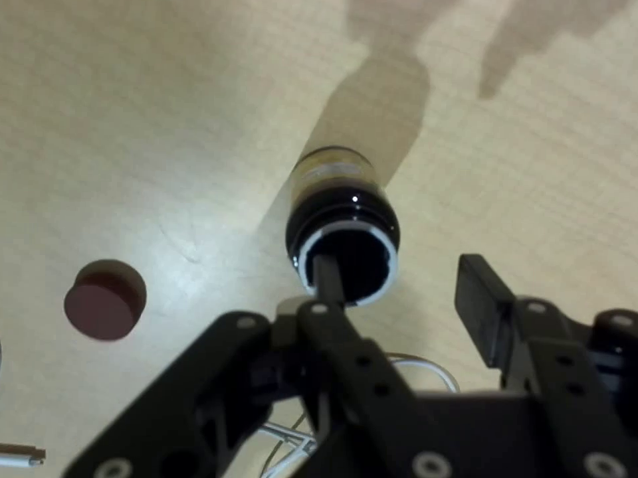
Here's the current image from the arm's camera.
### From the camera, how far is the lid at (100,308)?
About 258 mm

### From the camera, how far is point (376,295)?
About 183 mm

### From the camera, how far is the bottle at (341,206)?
About 178 mm

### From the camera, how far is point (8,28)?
About 220 mm

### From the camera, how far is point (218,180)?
About 254 mm

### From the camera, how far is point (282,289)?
About 284 mm

